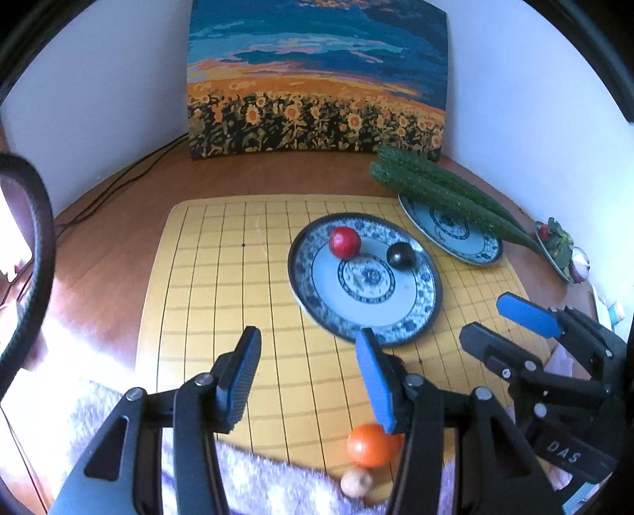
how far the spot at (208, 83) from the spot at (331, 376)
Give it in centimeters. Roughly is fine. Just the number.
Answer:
41
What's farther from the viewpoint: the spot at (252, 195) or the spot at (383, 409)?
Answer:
spot at (252, 195)
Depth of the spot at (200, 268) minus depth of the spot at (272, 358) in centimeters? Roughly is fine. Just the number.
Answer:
4
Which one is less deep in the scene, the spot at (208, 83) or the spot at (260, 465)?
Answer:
spot at (260, 465)
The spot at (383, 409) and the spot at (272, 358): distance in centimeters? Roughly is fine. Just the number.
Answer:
11
